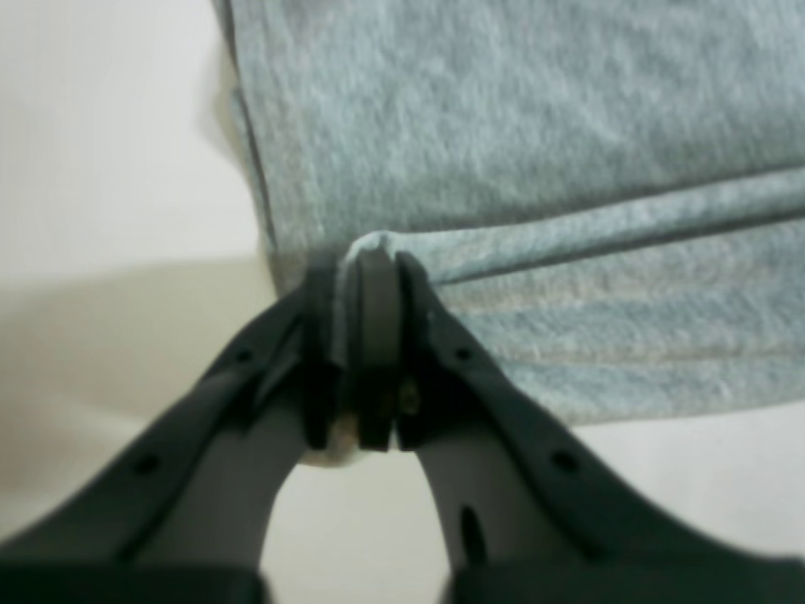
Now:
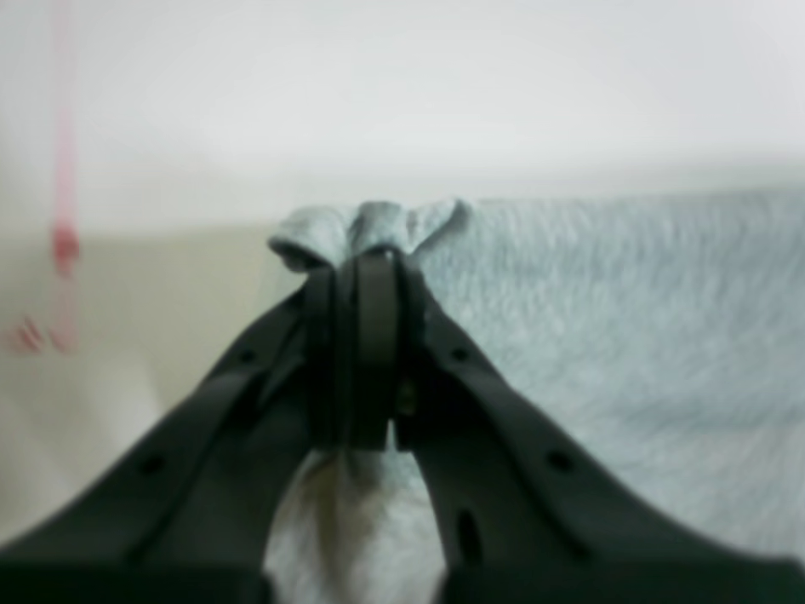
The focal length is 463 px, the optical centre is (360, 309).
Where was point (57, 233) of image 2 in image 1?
out of view
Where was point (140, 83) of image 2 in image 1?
out of view
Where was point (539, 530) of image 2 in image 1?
on the gripper
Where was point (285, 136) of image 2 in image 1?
out of view
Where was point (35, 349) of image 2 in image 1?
out of view
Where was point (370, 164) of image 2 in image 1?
out of view
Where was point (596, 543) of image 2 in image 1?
on the gripper
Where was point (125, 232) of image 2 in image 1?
out of view
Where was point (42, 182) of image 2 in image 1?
out of view
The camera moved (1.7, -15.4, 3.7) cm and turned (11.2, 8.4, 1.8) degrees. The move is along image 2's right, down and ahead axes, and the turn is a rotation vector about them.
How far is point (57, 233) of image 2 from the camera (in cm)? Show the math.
In image 1: out of view, so can't triangulate
Depth ≈ 20.0 cm
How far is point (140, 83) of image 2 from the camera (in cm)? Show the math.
In image 1: out of view, so can't triangulate
Depth ≈ 20.9 cm
